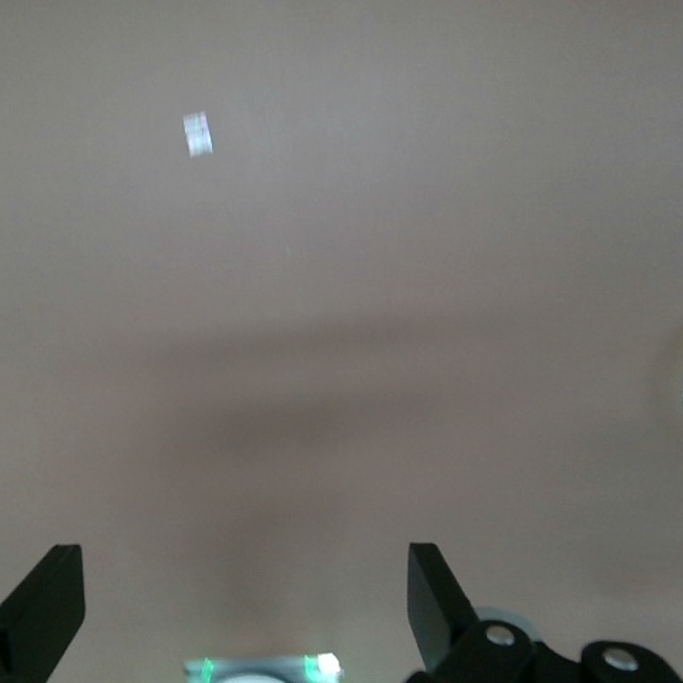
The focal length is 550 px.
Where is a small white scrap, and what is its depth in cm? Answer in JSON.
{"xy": [195, 121], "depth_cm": 55.7}
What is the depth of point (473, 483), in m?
0.636
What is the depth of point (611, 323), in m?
0.589
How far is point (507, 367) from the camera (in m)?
0.604
